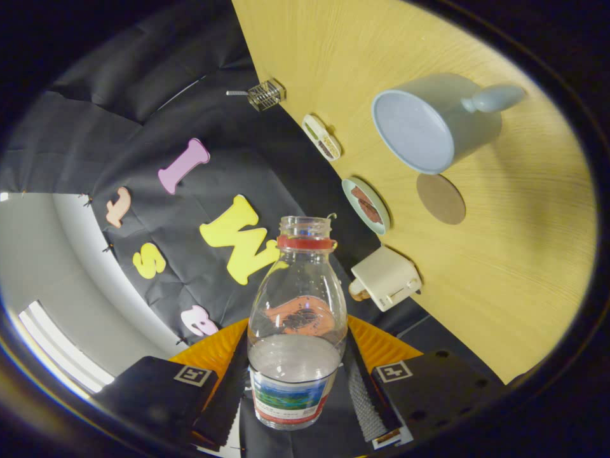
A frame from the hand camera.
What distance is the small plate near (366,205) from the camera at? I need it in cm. 54.7 centimetres
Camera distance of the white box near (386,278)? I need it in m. 0.540 metres
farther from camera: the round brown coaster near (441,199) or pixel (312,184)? pixel (312,184)
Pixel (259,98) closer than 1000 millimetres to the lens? yes
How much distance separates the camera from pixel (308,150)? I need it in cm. 78.6 centimetres
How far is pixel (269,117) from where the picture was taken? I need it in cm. 76.5 centimetres
